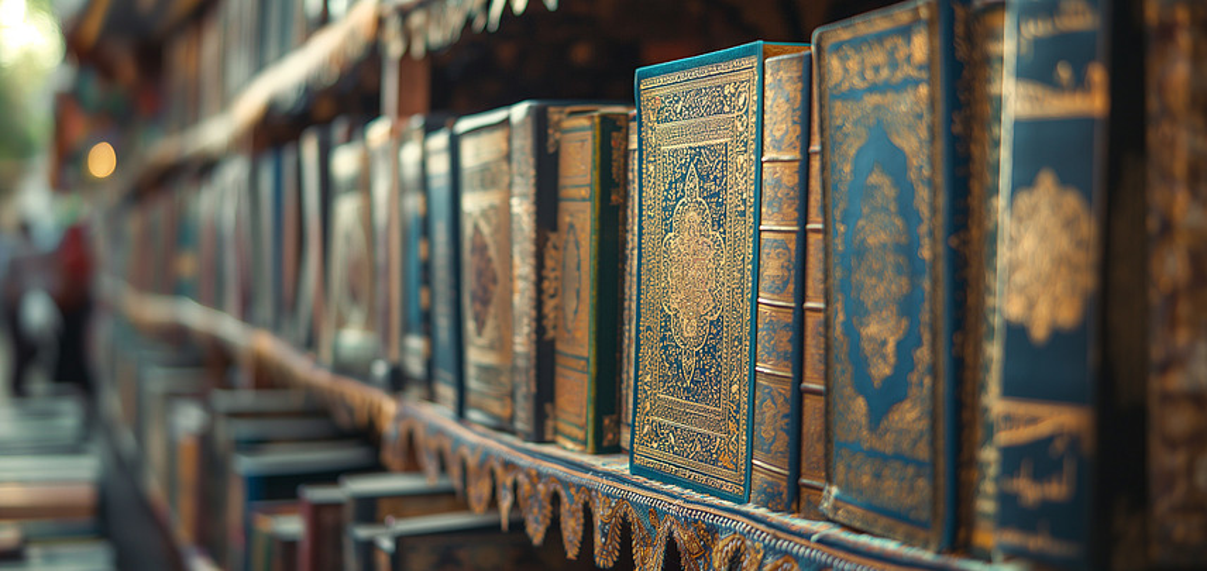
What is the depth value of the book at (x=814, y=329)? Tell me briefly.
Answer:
Somewhere near 86.6 cm.
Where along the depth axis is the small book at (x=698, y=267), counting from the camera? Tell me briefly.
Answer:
I'd say 94.0 cm.
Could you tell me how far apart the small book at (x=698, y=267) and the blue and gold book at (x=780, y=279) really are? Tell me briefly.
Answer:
Roughly 7.2 cm.
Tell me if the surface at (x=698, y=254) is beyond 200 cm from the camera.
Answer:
no
